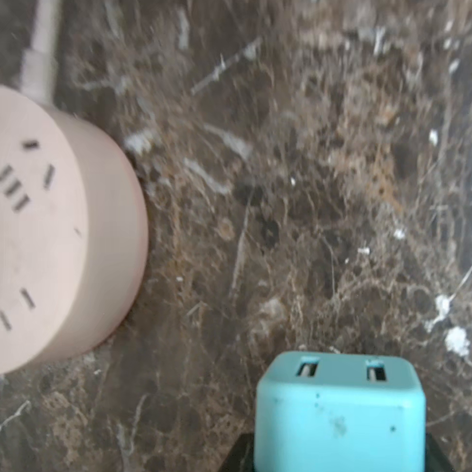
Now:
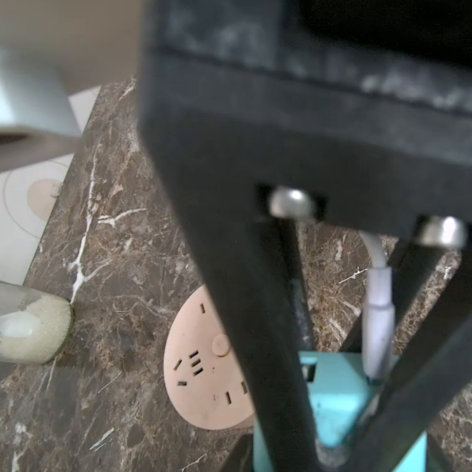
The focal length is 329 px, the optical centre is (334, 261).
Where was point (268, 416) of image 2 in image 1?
moved
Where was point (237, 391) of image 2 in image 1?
[18, 305]
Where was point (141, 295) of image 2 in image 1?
out of view
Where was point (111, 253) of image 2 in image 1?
out of view
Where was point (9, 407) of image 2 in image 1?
out of view
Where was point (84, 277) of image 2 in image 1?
out of view
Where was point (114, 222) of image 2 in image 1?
out of view
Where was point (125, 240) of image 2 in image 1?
out of view
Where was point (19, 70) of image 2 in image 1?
out of view
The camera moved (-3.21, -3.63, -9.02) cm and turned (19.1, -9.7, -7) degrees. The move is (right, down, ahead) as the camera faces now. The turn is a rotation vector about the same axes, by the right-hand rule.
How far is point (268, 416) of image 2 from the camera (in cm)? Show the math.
In image 1: it moved, so can't triangulate
Estimated depth ≈ 6.1 cm
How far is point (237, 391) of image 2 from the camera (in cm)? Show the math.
In image 1: (18, 305)
Lens distortion: small, but non-square pixels can throw off triangulation
Estimated depth ≈ 21.4 cm
